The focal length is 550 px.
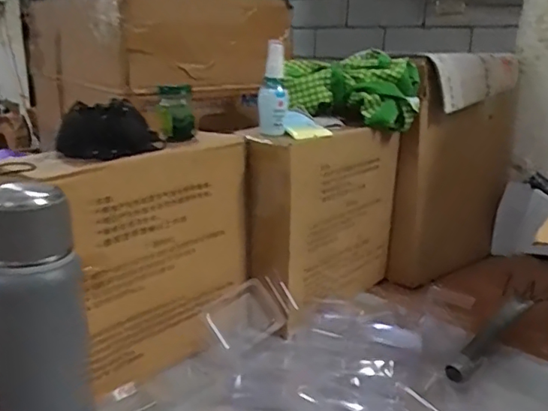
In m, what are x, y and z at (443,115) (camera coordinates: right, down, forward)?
(0.271, -0.145, 0.875)

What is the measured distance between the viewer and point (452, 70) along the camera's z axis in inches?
33.98

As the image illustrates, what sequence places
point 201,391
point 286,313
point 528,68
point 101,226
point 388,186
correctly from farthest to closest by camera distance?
point 528,68 → point 388,186 → point 286,313 → point 201,391 → point 101,226

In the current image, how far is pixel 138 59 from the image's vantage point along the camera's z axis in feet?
2.834

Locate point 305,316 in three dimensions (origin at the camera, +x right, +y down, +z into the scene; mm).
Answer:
(43, 154, 762)

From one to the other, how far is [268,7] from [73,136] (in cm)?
47.1

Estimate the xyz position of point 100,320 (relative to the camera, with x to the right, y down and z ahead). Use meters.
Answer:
(-0.189, 0.126, 0.596)

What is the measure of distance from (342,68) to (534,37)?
46.5cm

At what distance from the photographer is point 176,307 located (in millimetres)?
669

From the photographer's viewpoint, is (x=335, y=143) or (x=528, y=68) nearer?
(x=335, y=143)

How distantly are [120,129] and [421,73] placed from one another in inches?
19.05

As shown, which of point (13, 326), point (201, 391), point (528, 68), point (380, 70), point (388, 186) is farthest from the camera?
point (528, 68)

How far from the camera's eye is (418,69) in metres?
0.843

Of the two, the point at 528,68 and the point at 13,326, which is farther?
the point at 528,68

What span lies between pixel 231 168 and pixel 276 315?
0.205 metres

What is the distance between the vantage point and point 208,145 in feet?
2.258

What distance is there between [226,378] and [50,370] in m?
0.232

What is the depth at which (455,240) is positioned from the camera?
38.81 inches

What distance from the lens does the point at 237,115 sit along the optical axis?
943mm

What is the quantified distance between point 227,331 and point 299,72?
0.405m

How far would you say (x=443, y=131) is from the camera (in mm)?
882

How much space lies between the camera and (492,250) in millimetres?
1093

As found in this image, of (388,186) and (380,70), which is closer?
(380,70)
